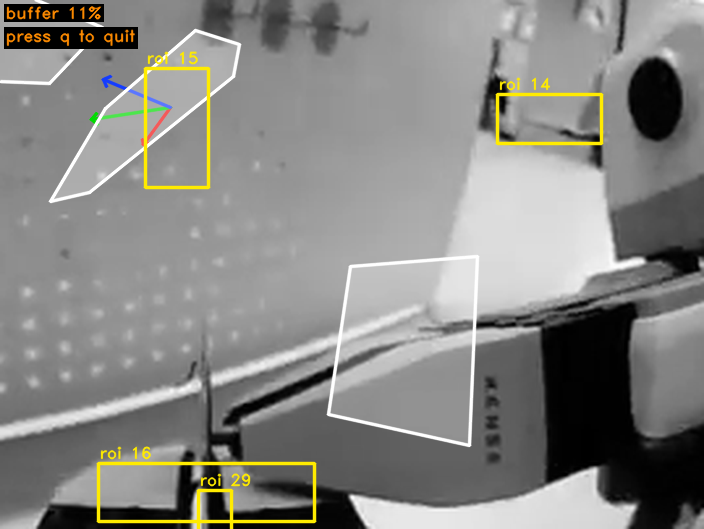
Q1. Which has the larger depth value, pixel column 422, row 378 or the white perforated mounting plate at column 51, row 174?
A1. The white perforated mounting plate at column 51, row 174 sits farther back.

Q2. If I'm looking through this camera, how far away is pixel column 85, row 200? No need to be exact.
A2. 0.32 m, roughly.

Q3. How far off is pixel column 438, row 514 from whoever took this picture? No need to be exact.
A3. The camera is 0.40 m from pixel column 438, row 514.

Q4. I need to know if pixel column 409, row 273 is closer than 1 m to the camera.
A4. Yes.

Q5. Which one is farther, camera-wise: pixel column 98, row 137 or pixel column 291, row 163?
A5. Pixel column 291, row 163.

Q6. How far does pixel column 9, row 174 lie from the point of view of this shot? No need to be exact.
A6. Roughly 0.28 m.

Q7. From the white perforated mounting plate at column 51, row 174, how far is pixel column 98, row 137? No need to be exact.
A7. That's roughly 0.04 m.

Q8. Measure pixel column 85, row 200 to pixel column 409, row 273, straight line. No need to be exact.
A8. That's roughly 0.41 m.

